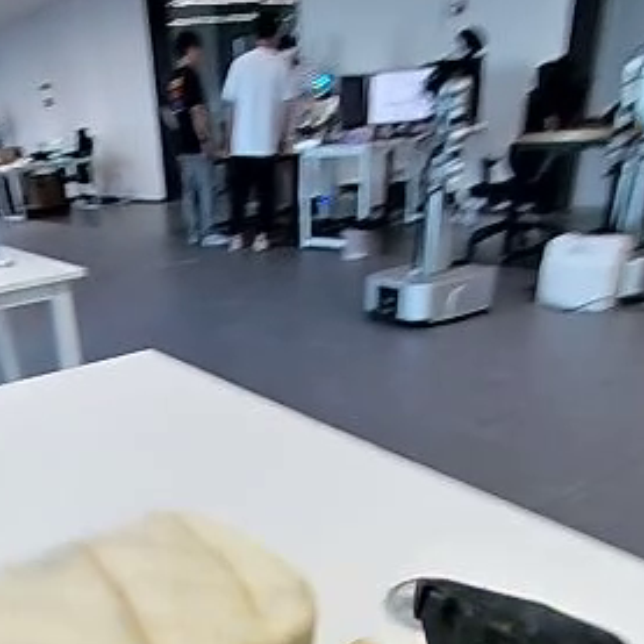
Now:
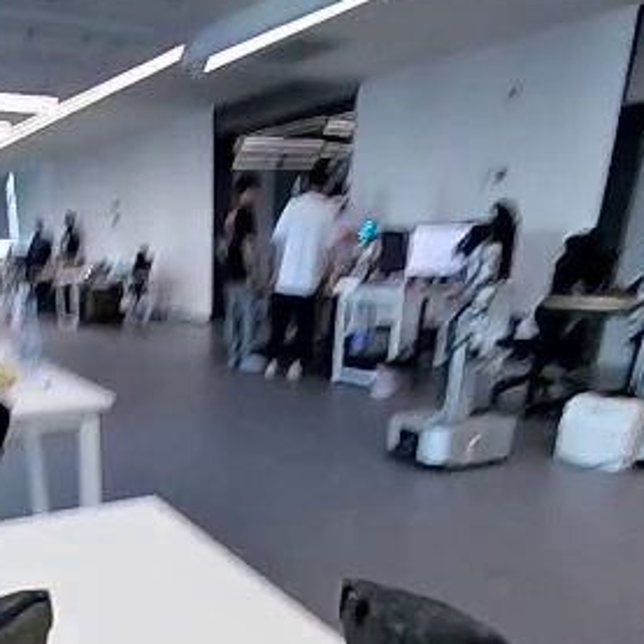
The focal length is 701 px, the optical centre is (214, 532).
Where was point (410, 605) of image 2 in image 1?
on the gripper
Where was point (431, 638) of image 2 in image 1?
on the gripper
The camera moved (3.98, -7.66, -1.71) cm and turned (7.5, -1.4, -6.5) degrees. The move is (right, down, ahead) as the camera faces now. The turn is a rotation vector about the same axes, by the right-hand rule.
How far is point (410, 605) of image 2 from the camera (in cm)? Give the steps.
Match in image 1: it moves with the camera, so can't triangulate
Estimated depth ≈ 8.4 cm
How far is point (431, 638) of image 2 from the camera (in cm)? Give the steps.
Match in image 1: it moves with the camera, so can't triangulate
Estimated depth ≈ 7.4 cm
